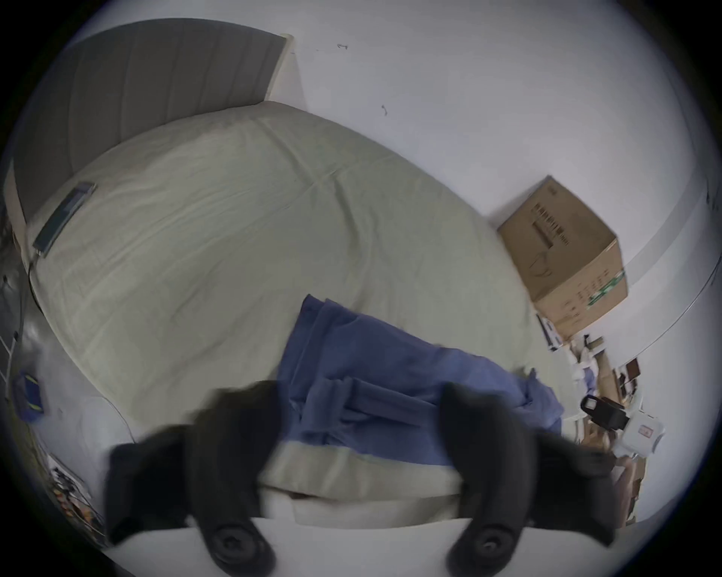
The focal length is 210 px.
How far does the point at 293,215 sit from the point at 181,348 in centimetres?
24.5

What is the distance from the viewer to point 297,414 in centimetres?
16.5

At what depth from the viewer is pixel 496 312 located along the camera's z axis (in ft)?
1.530

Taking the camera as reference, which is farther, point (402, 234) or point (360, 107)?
point (360, 107)

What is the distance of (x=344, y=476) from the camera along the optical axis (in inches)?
5.93

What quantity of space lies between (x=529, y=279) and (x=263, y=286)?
1.037m

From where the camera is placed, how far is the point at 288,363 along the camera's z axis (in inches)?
7.60

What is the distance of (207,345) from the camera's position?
0.545ft

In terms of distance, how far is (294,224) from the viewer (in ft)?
0.997

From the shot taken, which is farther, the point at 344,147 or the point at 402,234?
the point at 344,147

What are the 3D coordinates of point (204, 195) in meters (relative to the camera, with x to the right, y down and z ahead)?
(-0.243, -0.145, 0.252)

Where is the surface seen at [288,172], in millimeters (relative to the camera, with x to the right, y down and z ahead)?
(-148, -240, 378)

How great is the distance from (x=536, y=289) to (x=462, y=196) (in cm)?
62.7

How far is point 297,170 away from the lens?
0.396m

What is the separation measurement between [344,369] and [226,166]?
1.332 ft

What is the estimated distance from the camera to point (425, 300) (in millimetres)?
348

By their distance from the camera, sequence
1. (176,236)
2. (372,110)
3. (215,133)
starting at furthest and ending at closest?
1. (372,110)
2. (215,133)
3. (176,236)

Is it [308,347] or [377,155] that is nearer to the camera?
[308,347]

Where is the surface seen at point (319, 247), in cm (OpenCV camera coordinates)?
(-6.0, -6.1, 30.2)

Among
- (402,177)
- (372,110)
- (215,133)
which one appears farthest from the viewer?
(372,110)

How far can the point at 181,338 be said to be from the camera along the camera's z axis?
15.5cm

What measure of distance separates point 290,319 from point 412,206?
1.566ft

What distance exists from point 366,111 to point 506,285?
3.179 ft
